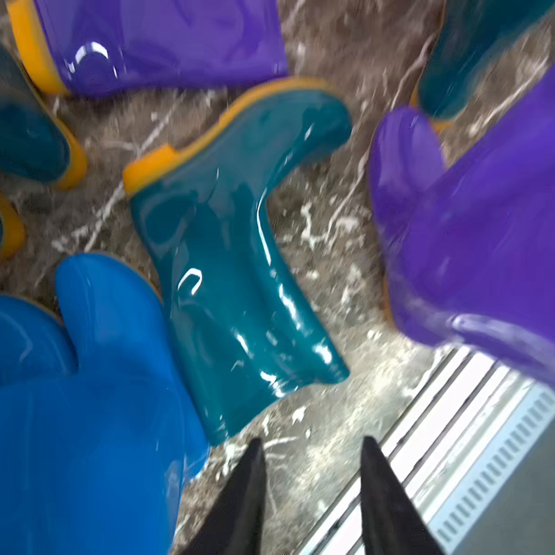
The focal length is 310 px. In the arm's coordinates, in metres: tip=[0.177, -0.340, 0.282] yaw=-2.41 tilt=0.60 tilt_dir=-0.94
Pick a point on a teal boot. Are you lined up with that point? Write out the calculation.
Teal boot: at (224, 269)
Where the gripper would land if lowered straight down: (297, 358)
Offset right in the image ≈ -0.073 m
Offset up in the image ≈ 0.083 m
Image right, in the arm's axes = (cos(yaw), sin(yaw)) = (cos(-2.41), sin(-2.41)) = (-0.744, -0.668)
Image up, in the arm's axes = (-sin(yaw), cos(yaw)) = (0.668, -0.744)
Move = offset right × image right + offset up × image up = -0.073 × (-0.744, -0.668) + 0.083 × (0.668, -0.744) = (0.110, -0.013) m
New position = tip + move = (0.177, -0.340) + (0.110, -0.013) = (0.287, -0.353) m
Length of the move = √(0.110² + (-0.013)²) = 0.111 m
Lined up (within 0.02 m)? 0.111 ≥ 0.02, so no
